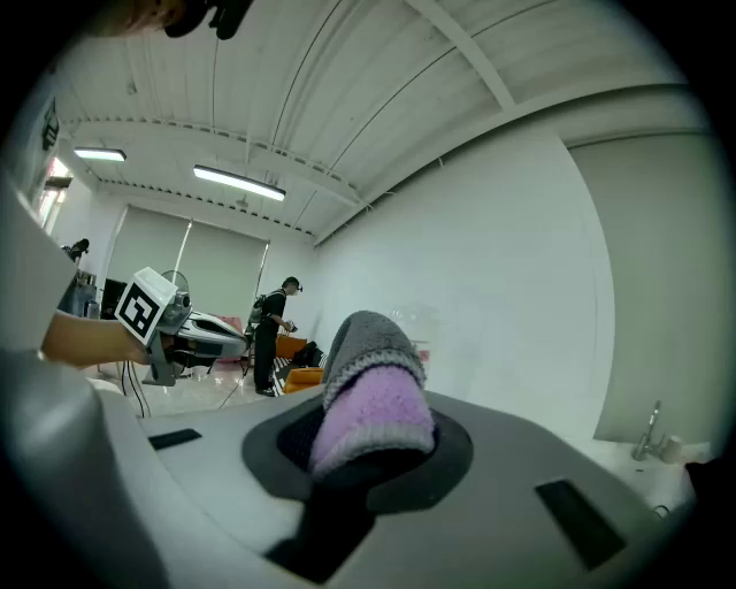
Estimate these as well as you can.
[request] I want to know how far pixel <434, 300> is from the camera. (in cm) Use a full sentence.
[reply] The camera sees pixel <434, 300> at a depth of 118.2 cm.
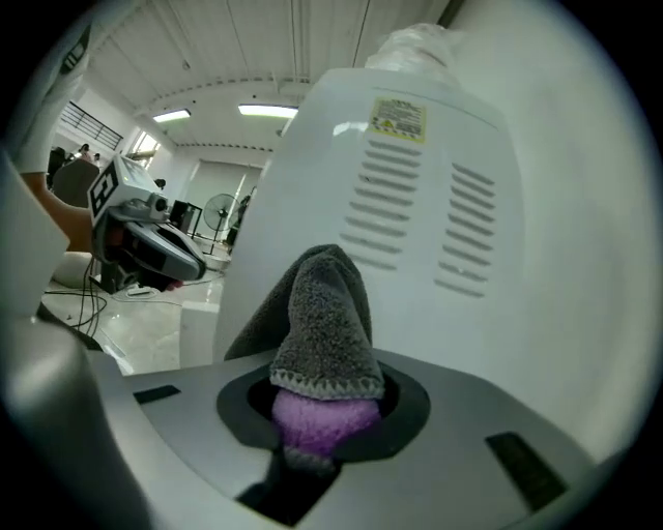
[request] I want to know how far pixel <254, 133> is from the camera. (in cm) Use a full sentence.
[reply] The camera sees pixel <254, 133> at a depth of 258.7 cm.
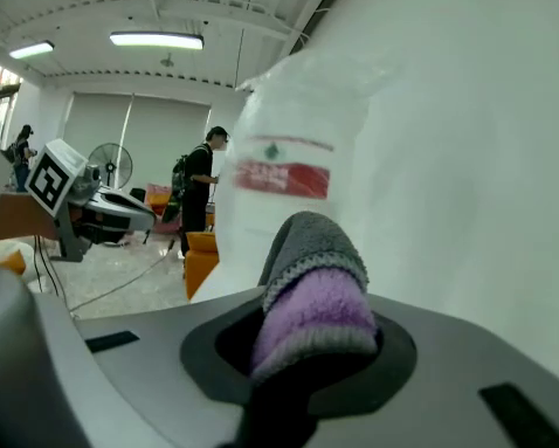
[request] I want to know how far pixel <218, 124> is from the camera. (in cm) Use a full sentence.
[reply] The camera sees pixel <218, 124> at a depth of 301.2 cm.
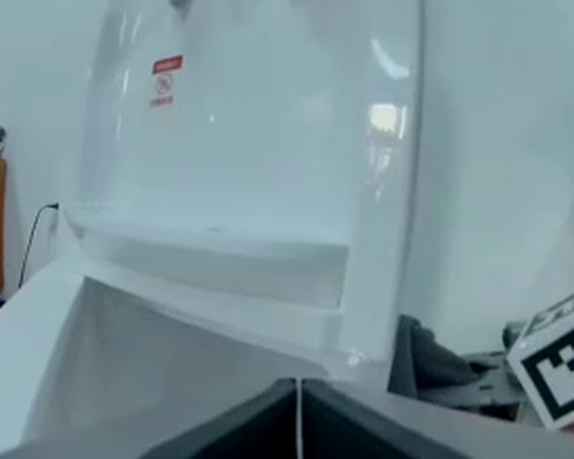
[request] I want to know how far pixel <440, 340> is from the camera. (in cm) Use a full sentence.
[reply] The camera sees pixel <440, 340> at a depth of 61.0 cm.
